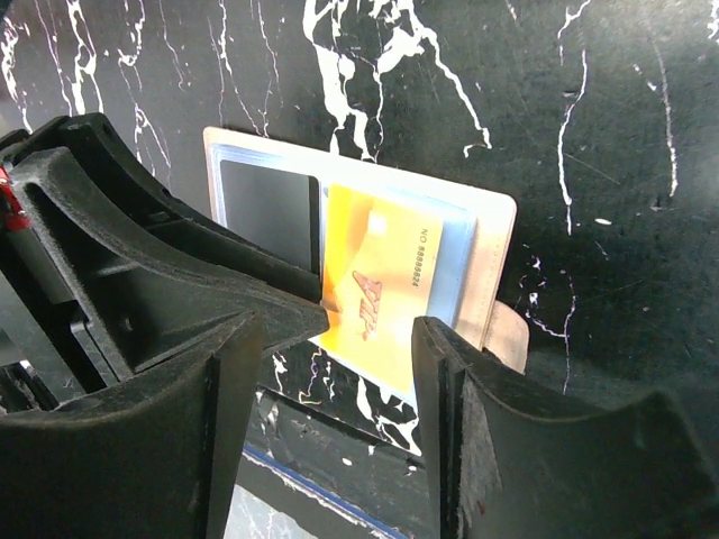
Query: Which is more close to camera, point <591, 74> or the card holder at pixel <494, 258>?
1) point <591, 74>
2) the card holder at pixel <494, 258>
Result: 1
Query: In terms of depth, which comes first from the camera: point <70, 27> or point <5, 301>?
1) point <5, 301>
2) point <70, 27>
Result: 1
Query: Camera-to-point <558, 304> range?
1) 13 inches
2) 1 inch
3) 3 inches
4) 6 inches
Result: 4
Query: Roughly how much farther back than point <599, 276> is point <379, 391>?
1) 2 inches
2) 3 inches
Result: 2
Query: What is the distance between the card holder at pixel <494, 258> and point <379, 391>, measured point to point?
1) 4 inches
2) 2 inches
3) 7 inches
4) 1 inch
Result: 1
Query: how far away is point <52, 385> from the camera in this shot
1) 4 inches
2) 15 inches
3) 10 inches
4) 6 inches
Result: 4
